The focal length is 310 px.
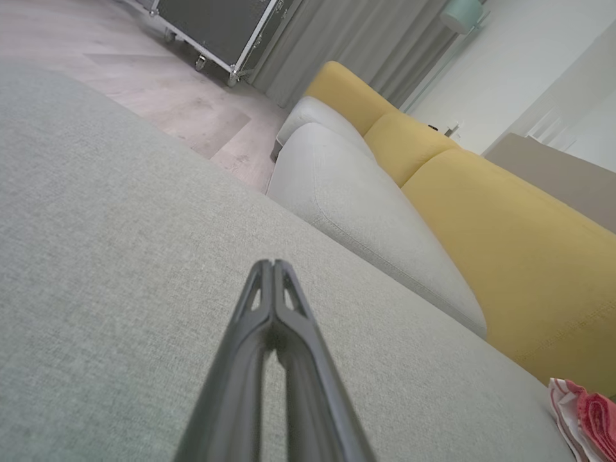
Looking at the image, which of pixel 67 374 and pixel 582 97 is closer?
pixel 67 374

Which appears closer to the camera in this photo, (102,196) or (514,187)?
(102,196)

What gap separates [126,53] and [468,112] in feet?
7.085

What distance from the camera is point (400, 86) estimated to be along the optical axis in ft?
11.289

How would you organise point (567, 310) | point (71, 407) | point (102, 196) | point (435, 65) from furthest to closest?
point (435, 65), point (567, 310), point (102, 196), point (71, 407)

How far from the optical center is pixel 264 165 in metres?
1.675

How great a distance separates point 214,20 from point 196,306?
8.409 ft

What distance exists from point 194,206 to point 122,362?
15.7cm

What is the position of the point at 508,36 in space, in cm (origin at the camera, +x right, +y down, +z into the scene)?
(142.2, -138.3, 239.6)

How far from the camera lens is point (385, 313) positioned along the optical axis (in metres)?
0.344

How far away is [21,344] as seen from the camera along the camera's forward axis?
0.112 m

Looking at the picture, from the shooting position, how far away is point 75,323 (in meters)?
0.132

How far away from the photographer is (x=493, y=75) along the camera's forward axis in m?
2.260

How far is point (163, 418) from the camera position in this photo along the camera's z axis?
0.129 meters

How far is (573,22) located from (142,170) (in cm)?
251.1

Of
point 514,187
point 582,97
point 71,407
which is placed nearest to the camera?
point 71,407

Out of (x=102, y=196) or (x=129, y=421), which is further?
(x=102, y=196)

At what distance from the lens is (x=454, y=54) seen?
10.181 feet

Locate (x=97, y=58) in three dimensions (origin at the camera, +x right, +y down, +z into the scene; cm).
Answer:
(-96.1, -79.8, 133.9)

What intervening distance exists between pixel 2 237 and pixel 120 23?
102.14 inches

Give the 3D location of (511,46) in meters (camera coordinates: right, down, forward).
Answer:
(1.372, -1.249, 2.279)

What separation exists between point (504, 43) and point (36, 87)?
293.7 centimetres

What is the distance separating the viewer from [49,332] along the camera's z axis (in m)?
0.122
